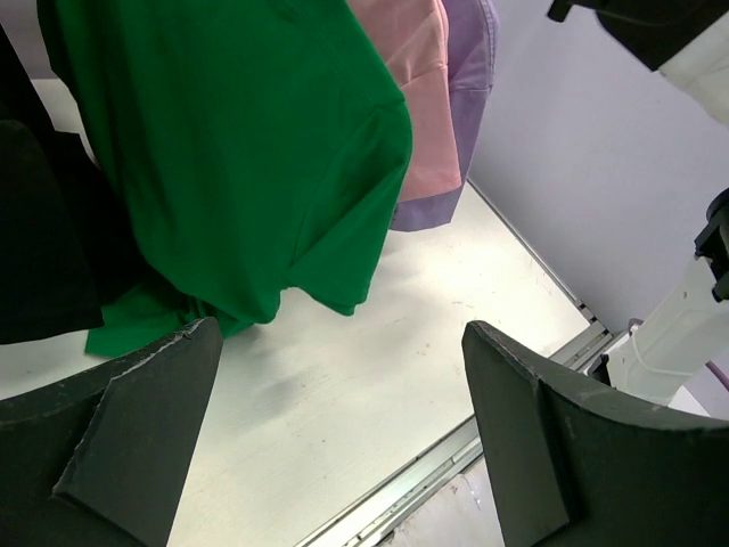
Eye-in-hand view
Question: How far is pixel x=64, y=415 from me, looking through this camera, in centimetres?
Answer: Approximately 7.3 centimetres.

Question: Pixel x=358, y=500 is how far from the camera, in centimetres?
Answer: Depth: 47.0 centimetres.

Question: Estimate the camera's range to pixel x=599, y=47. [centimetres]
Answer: Maybe 71.0 centimetres.

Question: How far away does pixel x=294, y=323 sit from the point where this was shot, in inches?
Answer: Somewhere near 22.1 inches.

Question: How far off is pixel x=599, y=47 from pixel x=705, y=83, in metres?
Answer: About 0.582 metres.

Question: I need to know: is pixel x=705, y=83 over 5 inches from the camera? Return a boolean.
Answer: true

